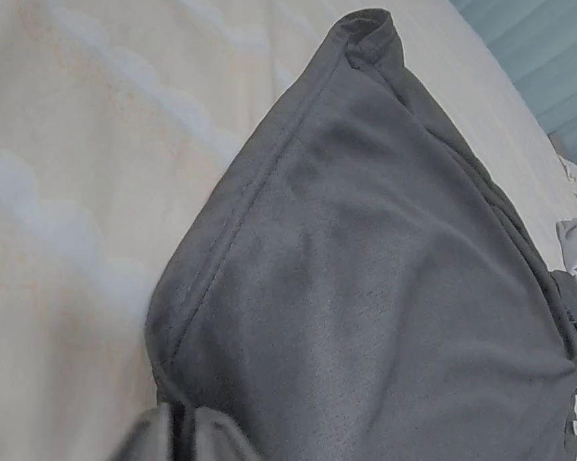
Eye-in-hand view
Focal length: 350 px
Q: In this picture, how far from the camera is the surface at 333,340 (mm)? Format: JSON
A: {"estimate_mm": 140}
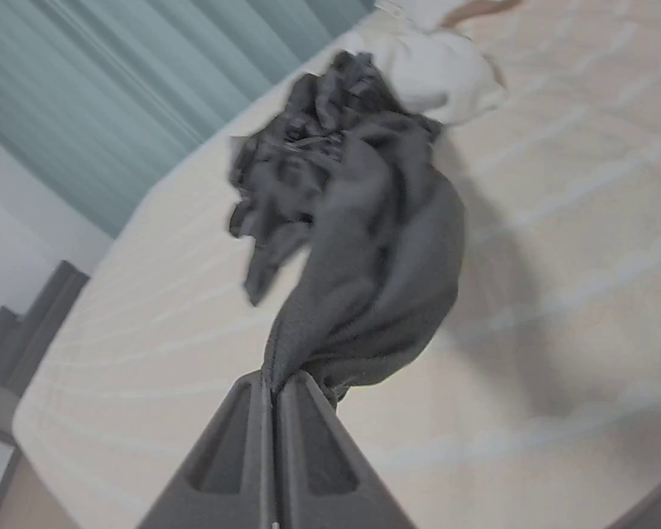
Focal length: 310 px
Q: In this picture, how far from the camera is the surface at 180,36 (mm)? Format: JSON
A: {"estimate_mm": 1183}
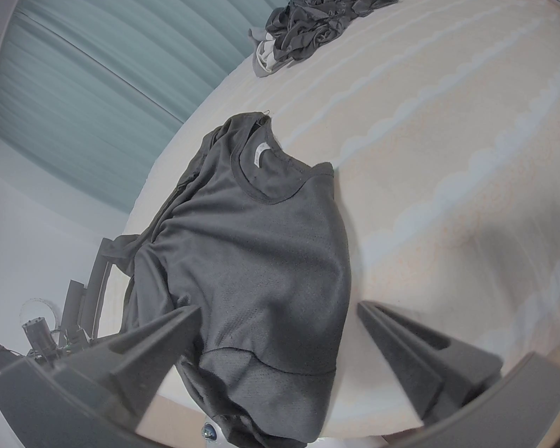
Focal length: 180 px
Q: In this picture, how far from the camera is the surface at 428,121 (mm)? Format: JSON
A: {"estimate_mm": 99}
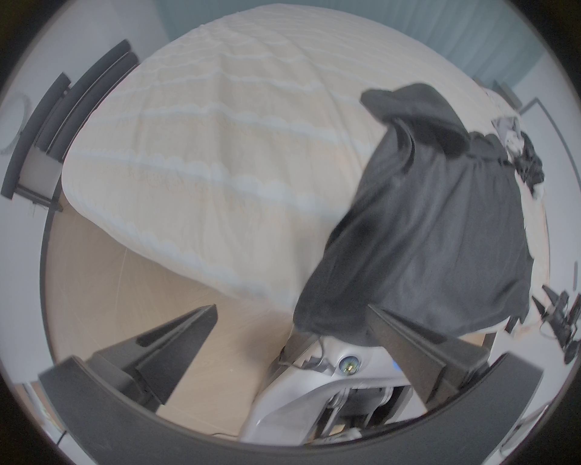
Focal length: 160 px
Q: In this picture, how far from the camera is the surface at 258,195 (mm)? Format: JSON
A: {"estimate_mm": 121}
